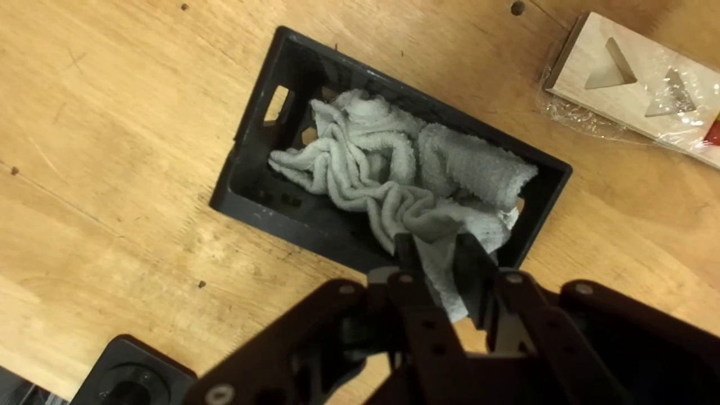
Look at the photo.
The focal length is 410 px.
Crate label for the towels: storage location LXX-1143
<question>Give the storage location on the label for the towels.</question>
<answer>The storage location for the towels is LXX-1143.</answer>
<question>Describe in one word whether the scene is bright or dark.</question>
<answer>Bright</answer>
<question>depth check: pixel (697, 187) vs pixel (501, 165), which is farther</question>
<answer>Pixel (697, 187)</answer>
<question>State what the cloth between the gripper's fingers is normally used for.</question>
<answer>It is a towel, normally used for drying or wiping things.</answer>
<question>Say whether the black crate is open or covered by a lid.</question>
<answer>The black crate is open, with no lid on it.</answer>
